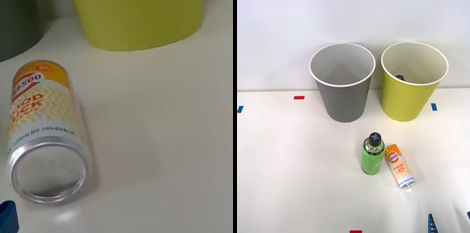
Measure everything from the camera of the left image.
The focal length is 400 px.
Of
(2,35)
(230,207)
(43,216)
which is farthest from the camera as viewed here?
(2,35)

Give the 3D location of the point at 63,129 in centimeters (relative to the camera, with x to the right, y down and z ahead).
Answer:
(-3.3, 0.8, 25.6)

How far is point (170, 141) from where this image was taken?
304 mm

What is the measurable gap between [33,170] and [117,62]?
22.9 cm

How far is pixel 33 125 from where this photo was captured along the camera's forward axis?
25.7cm

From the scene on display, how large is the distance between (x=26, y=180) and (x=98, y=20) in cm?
26.2

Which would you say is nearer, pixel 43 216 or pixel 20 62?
pixel 43 216

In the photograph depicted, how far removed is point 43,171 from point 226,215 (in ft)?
0.37

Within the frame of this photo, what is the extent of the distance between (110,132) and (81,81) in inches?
4.36

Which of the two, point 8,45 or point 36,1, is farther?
point 36,1

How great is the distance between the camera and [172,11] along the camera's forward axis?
1.469 feet

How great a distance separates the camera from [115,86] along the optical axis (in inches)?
15.79

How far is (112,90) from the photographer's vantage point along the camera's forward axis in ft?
1.30

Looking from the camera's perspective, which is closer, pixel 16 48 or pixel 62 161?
pixel 62 161

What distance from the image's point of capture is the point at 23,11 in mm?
526

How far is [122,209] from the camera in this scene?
0.26 m

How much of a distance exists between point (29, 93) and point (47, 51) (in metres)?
0.24

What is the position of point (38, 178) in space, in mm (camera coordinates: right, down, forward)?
(-48, 38, 255)

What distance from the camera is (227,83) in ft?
1.19

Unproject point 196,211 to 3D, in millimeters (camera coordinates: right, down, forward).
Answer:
(48, 57, 240)

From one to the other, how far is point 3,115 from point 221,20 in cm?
29.4

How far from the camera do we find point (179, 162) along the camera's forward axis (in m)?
0.28

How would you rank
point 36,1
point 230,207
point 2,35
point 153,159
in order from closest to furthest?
point 230,207 < point 153,159 < point 2,35 < point 36,1
